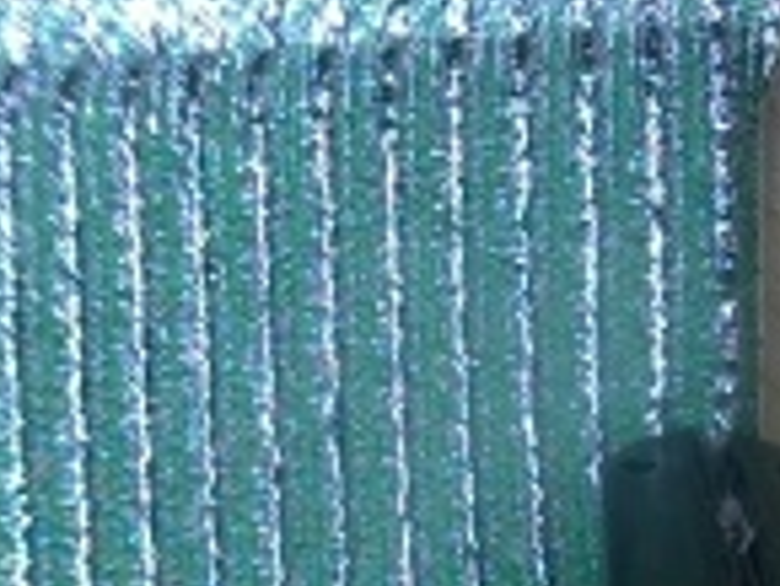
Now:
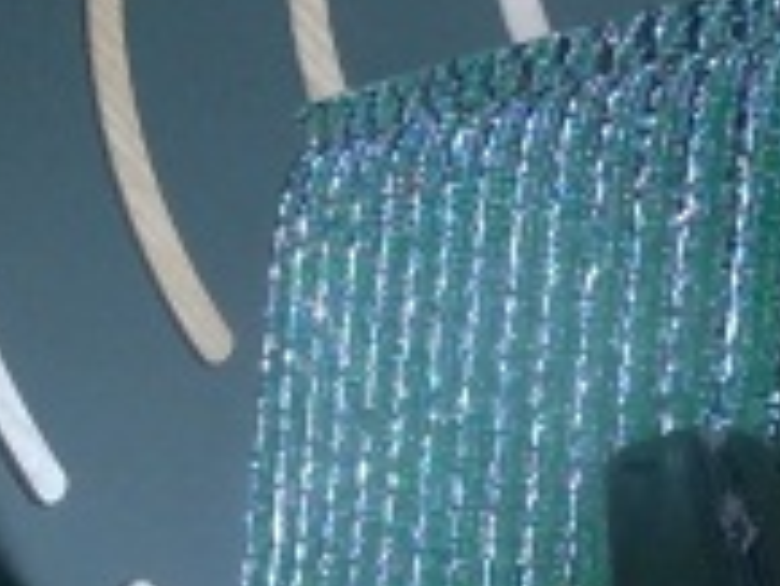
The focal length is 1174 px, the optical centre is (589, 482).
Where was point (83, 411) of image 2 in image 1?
out of view
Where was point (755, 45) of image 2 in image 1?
moved
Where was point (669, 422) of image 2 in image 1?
moved
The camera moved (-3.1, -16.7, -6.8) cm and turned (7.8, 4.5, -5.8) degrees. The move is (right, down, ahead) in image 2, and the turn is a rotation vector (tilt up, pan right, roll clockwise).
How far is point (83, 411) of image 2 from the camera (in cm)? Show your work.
In image 1: out of view, so can't triangulate
Depth by eye ≈ 21.7 cm
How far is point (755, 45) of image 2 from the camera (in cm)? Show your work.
In image 1: it moved, so can't triangulate
Depth by eye ≈ 12.3 cm
